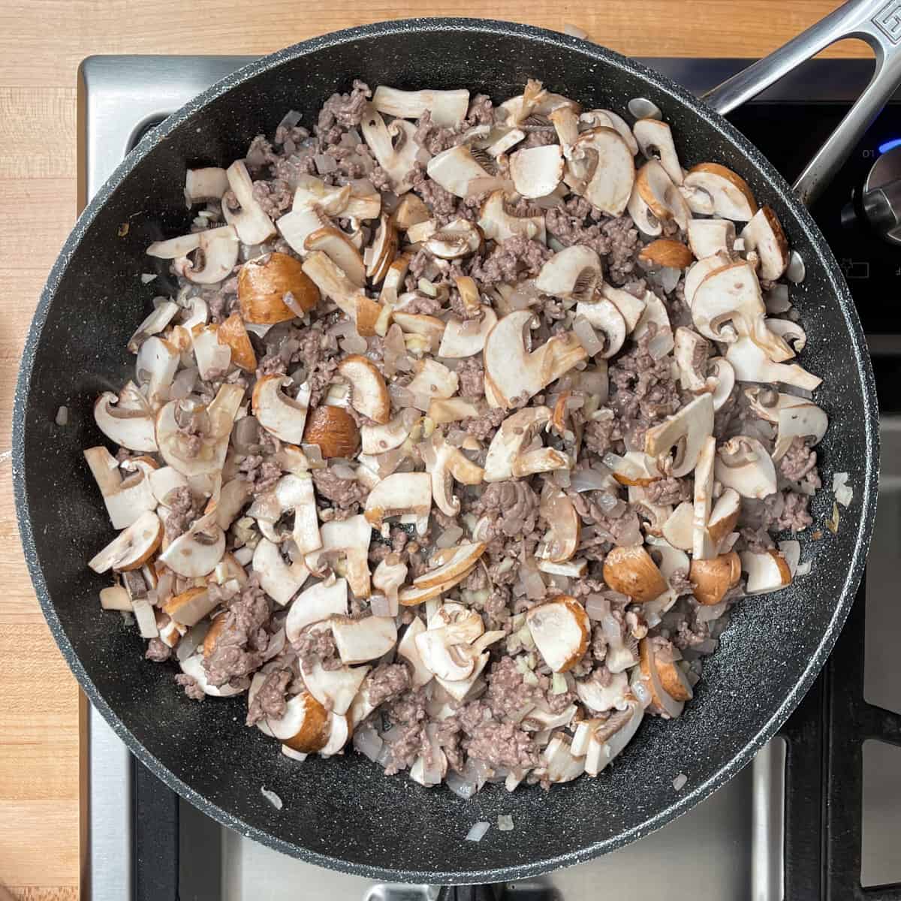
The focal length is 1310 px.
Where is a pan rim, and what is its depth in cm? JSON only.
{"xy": [838, 294], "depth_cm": 47.4}
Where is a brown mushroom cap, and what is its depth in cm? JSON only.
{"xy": [634, 574], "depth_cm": 48.7}
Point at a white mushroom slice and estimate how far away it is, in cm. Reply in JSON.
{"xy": [523, 363], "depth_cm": 48.1}
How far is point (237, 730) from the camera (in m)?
0.515
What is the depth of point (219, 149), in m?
0.506
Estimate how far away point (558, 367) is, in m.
0.482
